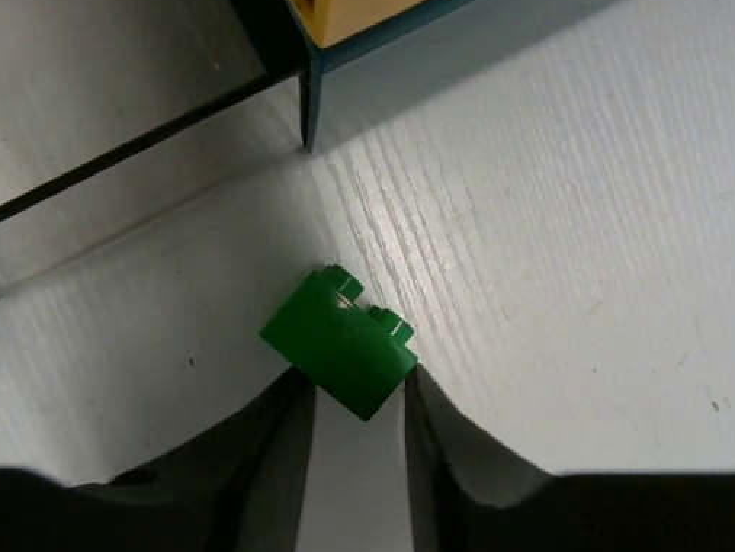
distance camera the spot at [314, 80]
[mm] 80 millimeters from the camera.
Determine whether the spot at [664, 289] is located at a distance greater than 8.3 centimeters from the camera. yes
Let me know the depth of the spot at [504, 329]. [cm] Maybe 16.2 centimeters.
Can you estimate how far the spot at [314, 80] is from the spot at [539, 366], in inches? About 4.5 inches apart.
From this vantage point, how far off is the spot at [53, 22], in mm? I'd say 144 millimeters.
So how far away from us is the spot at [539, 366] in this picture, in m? About 0.164 meters from the camera.
